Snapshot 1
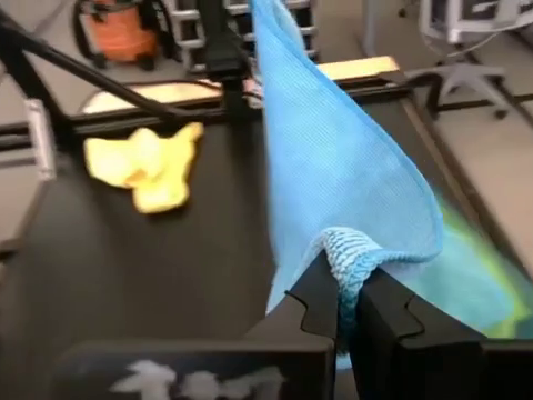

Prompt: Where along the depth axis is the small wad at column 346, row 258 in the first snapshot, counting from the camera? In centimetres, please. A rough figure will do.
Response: 9 centimetres

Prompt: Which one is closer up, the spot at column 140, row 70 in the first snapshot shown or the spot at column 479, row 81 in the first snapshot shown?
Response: The spot at column 479, row 81 in the first snapshot shown

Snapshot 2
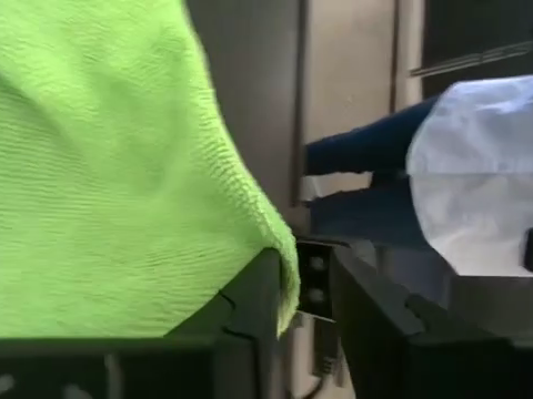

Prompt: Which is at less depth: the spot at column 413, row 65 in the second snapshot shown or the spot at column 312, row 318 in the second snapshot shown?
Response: The spot at column 312, row 318 in the second snapshot shown

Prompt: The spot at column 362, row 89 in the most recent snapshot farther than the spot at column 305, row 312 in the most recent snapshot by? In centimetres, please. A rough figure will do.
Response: 135 centimetres

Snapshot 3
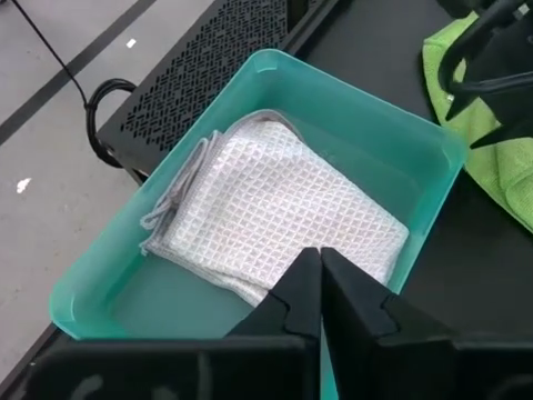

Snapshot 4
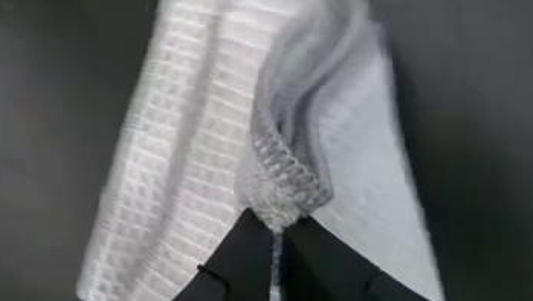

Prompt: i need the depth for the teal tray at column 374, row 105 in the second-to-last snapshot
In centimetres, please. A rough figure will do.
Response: 28 centimetres

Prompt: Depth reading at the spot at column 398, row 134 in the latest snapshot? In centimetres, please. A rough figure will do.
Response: 20 centimetres

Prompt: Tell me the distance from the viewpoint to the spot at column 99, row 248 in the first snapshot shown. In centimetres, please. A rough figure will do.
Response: 59 centimetres

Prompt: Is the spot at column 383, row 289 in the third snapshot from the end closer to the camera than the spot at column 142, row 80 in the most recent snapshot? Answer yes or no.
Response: Yes

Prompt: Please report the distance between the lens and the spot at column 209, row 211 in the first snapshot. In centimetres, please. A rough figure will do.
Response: 61 centimetres

